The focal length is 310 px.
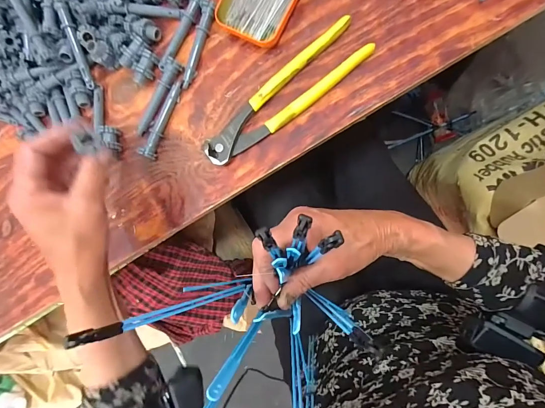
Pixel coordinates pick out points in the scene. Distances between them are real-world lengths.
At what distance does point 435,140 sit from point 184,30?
942 mm

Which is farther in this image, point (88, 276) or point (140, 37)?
point (140, 37)

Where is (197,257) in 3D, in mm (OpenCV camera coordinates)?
(-166, 121, 699)

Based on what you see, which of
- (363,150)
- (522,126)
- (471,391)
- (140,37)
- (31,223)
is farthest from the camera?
(522,126)

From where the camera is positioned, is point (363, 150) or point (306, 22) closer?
point (306, 22)

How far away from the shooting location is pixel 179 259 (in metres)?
0.660

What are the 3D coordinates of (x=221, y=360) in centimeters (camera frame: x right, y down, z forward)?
(-18.7, 58.2, 113.0)

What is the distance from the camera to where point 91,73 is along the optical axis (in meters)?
0.407

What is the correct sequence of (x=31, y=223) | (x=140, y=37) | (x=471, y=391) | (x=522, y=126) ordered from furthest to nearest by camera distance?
(x=522, y=126)
(x=140, y=37)
(x=31, y=223)
(x=471, y=391)

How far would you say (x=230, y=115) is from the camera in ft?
1.213

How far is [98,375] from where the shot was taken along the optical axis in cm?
29.4

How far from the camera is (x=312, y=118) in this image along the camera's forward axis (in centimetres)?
34.5

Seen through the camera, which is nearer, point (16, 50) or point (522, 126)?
point (16, 50)

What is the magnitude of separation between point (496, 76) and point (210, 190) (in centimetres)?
97.0

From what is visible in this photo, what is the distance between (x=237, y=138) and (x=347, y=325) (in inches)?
10.97

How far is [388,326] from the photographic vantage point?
0.378 meters

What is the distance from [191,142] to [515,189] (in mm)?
584

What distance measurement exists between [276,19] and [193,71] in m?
0.111

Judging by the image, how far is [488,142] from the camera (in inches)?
26.95

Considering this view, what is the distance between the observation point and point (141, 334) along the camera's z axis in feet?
3.274

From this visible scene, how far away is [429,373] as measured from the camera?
266 mm

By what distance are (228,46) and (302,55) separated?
9.5 cm

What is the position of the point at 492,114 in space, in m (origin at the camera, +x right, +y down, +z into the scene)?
(0.696, -0.279, 0.971)
